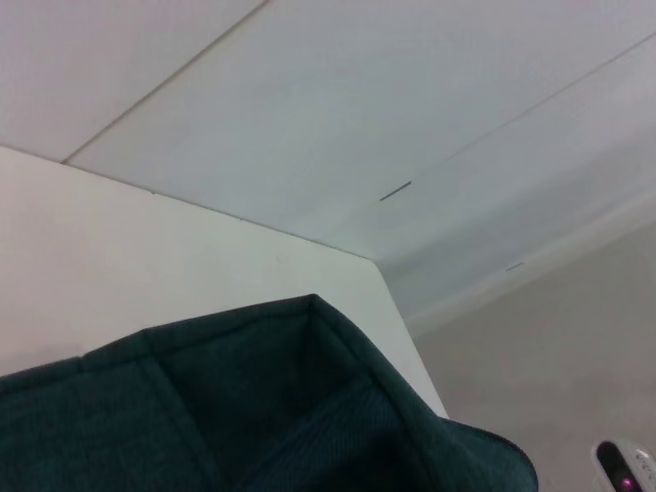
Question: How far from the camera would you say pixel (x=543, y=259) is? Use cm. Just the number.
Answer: 133.2

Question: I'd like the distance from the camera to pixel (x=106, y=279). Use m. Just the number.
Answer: 0.435

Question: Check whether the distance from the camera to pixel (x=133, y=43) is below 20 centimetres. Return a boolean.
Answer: False

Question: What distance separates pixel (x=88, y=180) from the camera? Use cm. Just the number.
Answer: 47.3

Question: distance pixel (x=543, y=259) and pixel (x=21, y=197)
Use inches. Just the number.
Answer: 44.9

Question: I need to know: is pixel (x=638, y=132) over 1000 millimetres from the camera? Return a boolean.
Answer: False

